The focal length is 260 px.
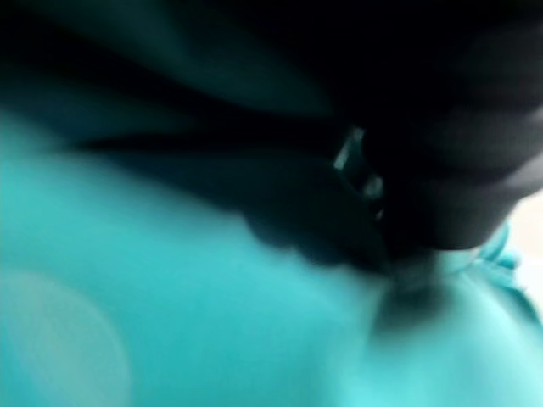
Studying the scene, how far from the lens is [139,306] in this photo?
7.0 cm

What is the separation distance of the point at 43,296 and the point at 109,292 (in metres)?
0.015

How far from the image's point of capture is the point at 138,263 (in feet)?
0.250

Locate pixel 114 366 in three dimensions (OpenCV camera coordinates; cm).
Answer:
(-4.0, 3.8, 6.3)

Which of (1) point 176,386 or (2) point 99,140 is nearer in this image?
(1) point 176,386

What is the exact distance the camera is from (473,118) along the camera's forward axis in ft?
0.262

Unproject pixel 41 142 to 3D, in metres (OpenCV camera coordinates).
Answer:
(-0.072, -0.021, 0.078)

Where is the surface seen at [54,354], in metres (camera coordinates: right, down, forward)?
(-0.053, 0.034, 0.061)

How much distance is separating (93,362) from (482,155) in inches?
4.98

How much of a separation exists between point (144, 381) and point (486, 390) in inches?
4.24

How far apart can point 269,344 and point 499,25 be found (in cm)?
10.3

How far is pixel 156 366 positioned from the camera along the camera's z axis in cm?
6.4

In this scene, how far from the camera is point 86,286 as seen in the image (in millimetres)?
69

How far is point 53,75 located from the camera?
78mm

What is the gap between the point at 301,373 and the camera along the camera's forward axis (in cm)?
7.3

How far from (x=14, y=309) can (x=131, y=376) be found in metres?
0.033

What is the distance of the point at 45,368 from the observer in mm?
59

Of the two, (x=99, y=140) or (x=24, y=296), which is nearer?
(x=24, y=296)

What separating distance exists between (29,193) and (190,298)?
0.054 meters

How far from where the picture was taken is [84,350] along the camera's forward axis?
0.207 feet

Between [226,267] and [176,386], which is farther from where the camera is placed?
[226,267]
